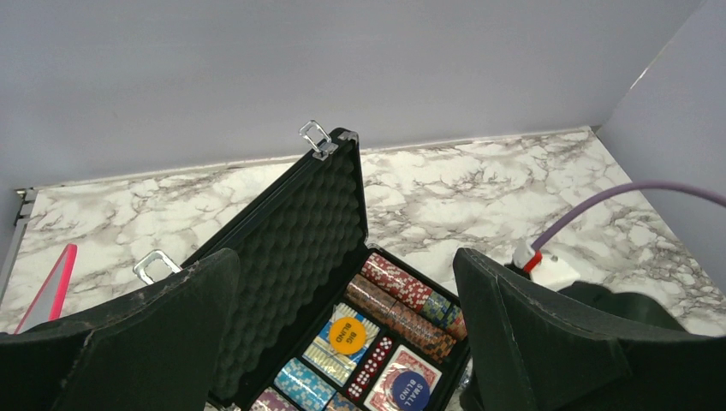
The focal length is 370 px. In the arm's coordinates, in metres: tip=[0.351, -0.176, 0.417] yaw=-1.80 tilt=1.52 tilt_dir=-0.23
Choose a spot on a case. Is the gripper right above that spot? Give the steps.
Case: pixel (295, 235)
Where the gripper would land: below the image
Error right in the image ≈ -0.045 m
Error up in the image ≈ 0.157 m
Image right, in the arm's axes = (cos(yaw), sin(yaw)) = (cos(-1.80), sin(-1.80)) = (-0.227, -0.974)
Image up, in the arm's axes = (-sin(yaw), cos(yaw)) = (0.974, -0.227)
Move = error right × image right + error up × image up = -0.045 × (-0.227, -0.974) + 0.157 × (0.974, -0.227) = (0.163, 0.008) m
Target = tip + move = (0.351, -0.176) + (0.163, 0.008) = (0.514, -0.168) m
Length of the move = √(0.163² + 0.008²) = 0.163 m
Lined up (within 0.02 m)? 0.163 ≥ 0.02, so no
